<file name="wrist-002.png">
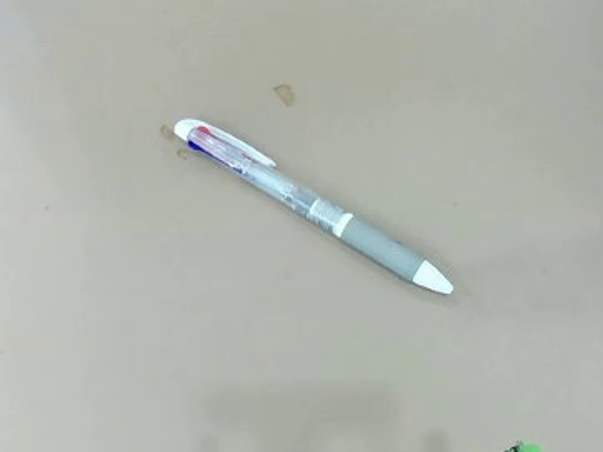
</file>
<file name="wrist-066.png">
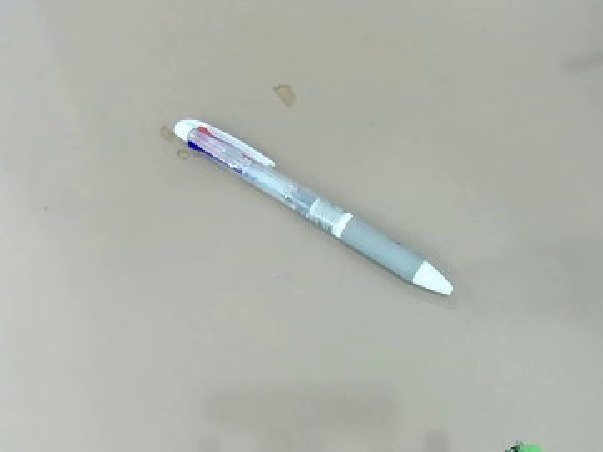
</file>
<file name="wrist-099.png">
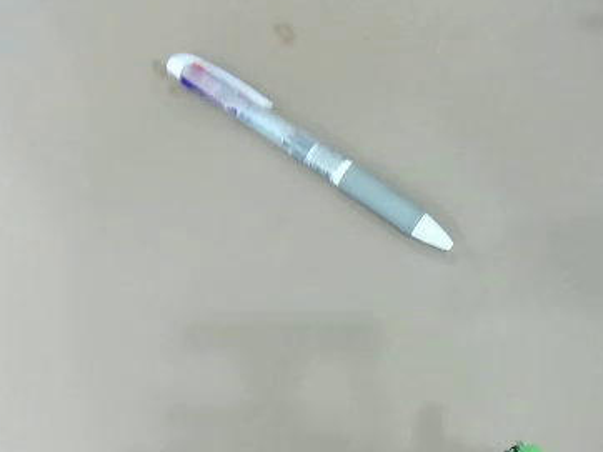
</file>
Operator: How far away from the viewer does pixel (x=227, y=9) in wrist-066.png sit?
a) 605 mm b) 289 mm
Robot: b) 289 mm
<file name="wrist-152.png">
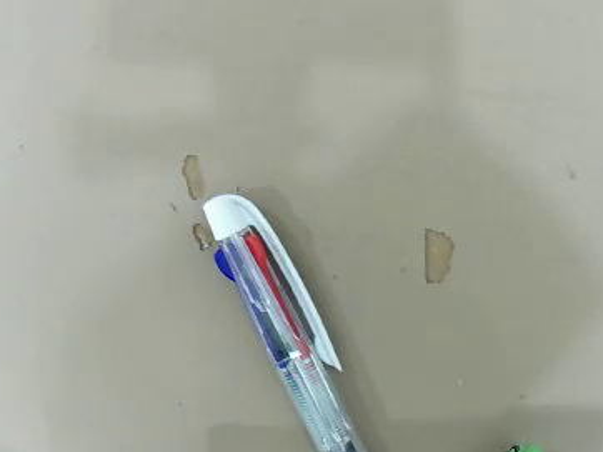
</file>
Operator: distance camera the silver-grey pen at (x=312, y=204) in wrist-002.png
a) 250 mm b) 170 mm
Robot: a) 250 mm
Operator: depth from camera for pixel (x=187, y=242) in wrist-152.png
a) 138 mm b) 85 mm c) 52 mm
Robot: a) 138 mm
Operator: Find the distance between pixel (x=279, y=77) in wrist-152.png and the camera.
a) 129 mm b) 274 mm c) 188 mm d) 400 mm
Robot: a) 129 mm
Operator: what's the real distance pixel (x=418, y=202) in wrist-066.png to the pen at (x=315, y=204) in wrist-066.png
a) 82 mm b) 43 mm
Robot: b) 43 mm
